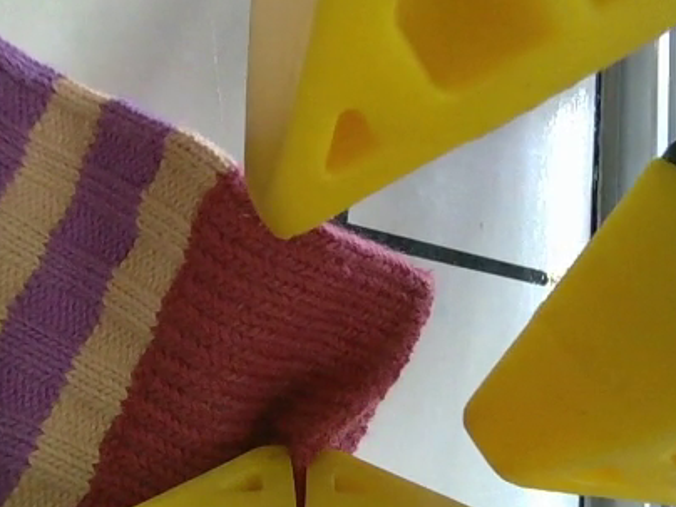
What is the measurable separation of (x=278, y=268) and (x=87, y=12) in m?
0.06

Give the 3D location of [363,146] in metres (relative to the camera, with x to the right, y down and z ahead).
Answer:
(0.002, -0.010, 0.061)

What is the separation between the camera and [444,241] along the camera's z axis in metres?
0.17

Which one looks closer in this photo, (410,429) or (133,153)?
(133,153)

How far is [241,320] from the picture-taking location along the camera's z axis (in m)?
0.09

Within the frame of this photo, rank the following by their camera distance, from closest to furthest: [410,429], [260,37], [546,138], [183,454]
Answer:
[260,37]
[183,454]
[410,429]
[546,138]

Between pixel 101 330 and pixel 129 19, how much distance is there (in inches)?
2.23

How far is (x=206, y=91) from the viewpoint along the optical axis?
0.12 metres

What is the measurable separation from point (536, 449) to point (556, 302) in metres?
0.03

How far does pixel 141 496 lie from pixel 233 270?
35 mm

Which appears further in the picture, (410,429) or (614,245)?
(410,429)

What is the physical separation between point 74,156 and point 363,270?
0.150 feet

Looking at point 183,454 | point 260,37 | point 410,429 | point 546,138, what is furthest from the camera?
point 546,138

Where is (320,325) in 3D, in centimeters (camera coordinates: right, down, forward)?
(-0.3, 1.0, 9.7)

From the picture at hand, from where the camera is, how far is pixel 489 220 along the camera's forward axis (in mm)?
177

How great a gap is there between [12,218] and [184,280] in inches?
1.01

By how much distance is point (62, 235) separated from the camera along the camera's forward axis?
0.09 m

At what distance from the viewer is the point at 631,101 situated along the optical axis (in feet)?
0.75

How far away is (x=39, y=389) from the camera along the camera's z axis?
8.9 cm

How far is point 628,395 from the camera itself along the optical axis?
95 millimetres

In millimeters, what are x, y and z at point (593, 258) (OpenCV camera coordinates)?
(41, 1, 111)

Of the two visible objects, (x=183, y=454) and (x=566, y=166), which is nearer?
(x=183, y=454)

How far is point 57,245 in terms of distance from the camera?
3.62 inches
